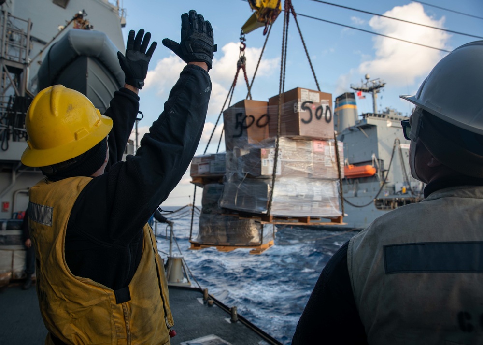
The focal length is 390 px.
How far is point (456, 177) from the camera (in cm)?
90.5
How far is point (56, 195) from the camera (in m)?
1.121
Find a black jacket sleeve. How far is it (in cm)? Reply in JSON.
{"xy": [149, 165], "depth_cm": 104.1}
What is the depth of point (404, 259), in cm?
85.5
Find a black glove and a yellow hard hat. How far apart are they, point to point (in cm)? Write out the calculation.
Black glove: pixel (136, 58), depth ~ 151.6 cm
Yellow hard hat: pixel (61, 126), depth ~ 118.2 cm
Gap in the image plane ~ 33.5 cm
Depth gap = 151.6 - 118.2 = 33.4 cm
Total distance = sqrt(gap in the image plane**2 + depth gap**2) = sqrt(33.5**2 + 33.4**2) = 47.3 cm
